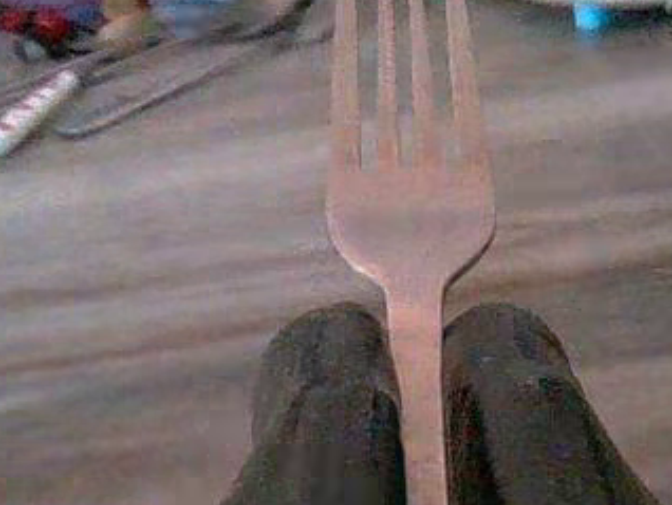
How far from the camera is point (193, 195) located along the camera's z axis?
0.994 feet

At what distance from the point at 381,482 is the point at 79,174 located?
288 millimetres

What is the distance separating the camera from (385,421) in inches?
2.88

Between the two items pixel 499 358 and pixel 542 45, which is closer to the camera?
pixel 499 358

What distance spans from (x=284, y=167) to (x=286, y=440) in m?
0.247

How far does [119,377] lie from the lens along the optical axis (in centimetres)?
22.0

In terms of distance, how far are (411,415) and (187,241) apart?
7.67 inches

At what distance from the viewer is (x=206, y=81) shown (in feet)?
1.322

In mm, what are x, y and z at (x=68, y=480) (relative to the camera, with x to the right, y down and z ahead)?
(-61, 52, 191)

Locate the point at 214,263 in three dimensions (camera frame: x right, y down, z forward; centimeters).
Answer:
(-3.7, 0.4, 26.2)

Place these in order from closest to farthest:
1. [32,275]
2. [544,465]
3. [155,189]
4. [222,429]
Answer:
[544,465] → [222,429] → [32,275] → [155,189]

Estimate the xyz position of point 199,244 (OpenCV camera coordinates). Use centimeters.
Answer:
(-4.4, -0.2, 27.3)

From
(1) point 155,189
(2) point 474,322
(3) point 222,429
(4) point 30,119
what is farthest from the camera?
(4) point 30,119

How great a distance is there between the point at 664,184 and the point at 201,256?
0.481 ft

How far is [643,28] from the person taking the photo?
1.268 ft

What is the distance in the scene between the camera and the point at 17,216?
307mm

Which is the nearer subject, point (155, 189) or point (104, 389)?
point (104, 389)

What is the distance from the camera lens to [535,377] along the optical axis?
0.078 metres

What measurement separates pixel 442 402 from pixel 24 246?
0.228 meters

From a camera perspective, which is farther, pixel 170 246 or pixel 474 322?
pixel 170 246

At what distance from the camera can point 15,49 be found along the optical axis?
462mm

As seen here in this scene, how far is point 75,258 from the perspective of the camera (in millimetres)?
275
